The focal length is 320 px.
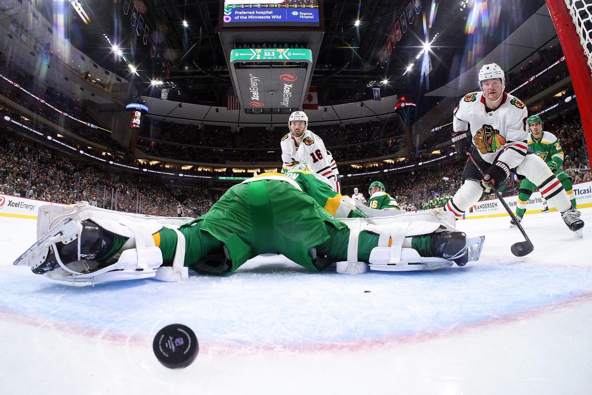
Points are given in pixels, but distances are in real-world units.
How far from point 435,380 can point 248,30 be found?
27.8 ft

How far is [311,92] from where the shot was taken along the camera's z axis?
20.4 m

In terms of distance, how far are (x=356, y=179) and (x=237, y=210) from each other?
1100 inches

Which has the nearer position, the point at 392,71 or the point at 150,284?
the point at 150,284

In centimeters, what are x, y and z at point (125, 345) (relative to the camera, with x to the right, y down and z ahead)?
(-38, 33, 71)

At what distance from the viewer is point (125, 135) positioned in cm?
2364

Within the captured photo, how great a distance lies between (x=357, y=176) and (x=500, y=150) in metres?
23.8

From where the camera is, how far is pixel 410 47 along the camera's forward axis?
16.2m

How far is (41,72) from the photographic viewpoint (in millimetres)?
17953

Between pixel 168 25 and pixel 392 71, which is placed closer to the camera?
pixel 168 25

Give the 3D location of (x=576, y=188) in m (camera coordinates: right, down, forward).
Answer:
(6.98, -0.22, 7.91)

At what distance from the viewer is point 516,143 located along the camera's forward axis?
10.2 feet

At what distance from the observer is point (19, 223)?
292 inches

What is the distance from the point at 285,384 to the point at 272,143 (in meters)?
28.6

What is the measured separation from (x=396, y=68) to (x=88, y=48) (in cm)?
1732

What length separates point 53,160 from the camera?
1823 centimetres

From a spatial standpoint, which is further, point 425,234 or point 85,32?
point 85,32

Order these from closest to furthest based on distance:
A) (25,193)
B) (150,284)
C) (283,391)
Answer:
(283,391), (150,284), (25,193)

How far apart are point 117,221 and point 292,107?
10.6m

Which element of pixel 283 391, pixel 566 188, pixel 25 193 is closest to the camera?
pixel 283 391

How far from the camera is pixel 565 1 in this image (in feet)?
3.71

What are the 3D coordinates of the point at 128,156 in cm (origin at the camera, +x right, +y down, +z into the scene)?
(-1212, -297, 2295)

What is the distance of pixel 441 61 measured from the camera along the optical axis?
60.5 feet
